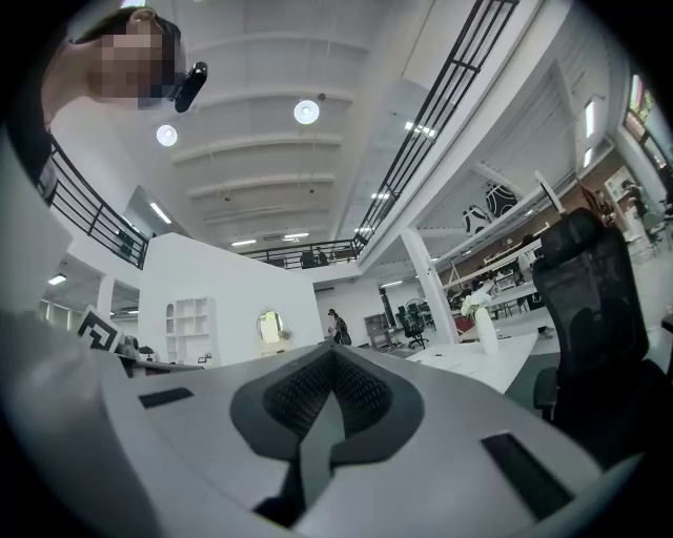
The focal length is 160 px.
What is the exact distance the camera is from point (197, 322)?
2216 millimetres

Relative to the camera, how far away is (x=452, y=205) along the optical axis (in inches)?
106.69

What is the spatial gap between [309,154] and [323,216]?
10.793ft

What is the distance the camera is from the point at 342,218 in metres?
6.40

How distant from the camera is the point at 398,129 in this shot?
4155mm

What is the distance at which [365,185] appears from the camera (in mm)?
6474

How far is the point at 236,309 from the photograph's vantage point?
258.1cm

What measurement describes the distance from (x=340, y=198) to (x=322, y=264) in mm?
2812

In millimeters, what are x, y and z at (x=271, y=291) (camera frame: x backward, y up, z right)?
(-2836, -465, -1173)

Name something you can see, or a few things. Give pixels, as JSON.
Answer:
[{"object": "vase", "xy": [486, 327]}]

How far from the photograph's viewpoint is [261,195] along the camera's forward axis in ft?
19.03

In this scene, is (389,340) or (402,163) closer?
(402,163)

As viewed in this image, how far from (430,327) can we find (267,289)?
20.390 feet

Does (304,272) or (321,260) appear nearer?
(304,272)

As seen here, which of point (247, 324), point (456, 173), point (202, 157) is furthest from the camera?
point (202, 157)

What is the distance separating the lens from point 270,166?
4.88 metres

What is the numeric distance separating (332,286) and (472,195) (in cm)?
499.5

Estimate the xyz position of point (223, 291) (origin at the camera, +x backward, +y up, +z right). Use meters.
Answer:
(-2.645, -0.473, -2.119)
